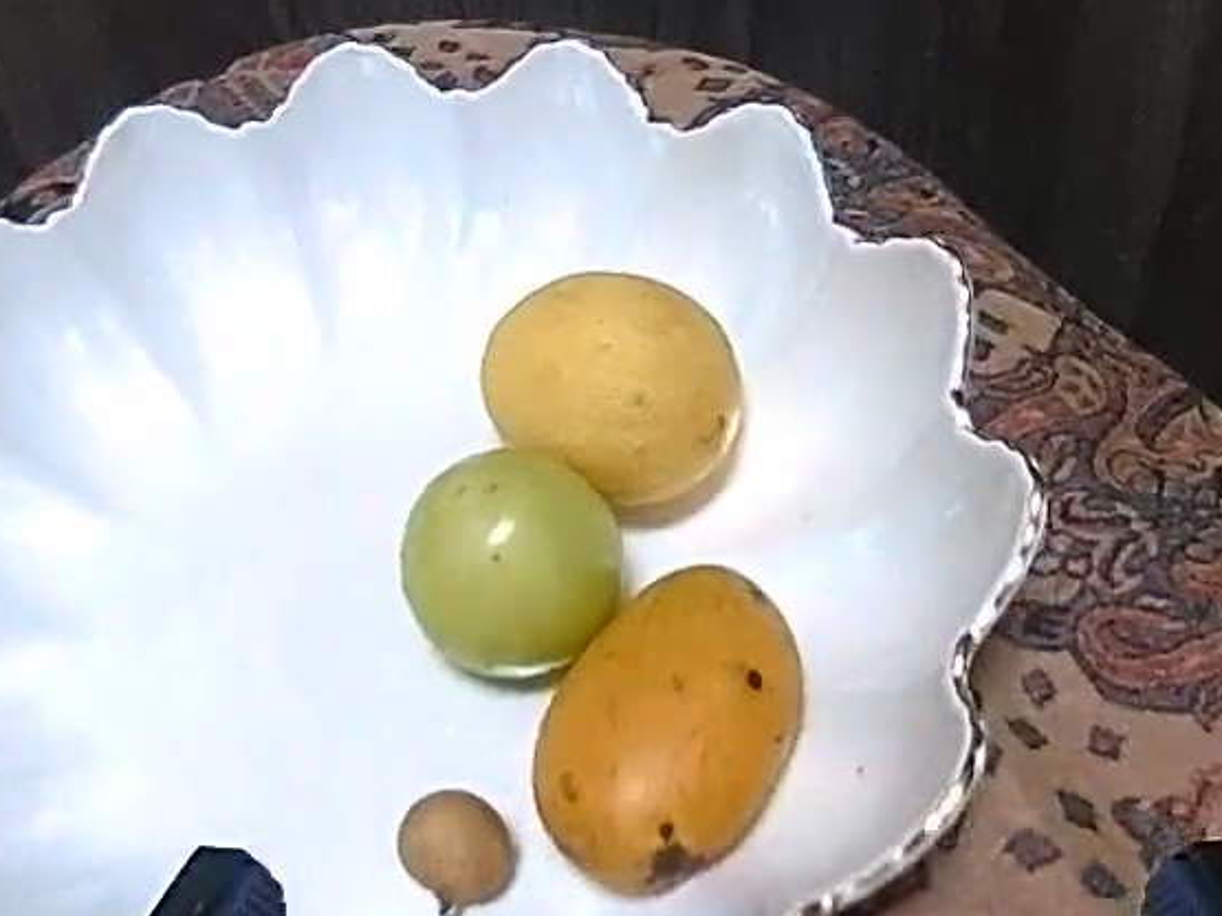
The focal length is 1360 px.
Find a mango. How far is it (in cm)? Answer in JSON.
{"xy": [666, 725], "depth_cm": 25.1}
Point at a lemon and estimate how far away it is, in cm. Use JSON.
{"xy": [611, 390], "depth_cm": 29.6}
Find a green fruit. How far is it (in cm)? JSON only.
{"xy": [511, 566], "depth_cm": 27.7}
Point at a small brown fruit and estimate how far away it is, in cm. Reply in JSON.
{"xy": [456, 853], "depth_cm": 25.8}
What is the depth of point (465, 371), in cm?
35.6
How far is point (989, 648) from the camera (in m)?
0.311
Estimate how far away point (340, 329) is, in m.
0.358
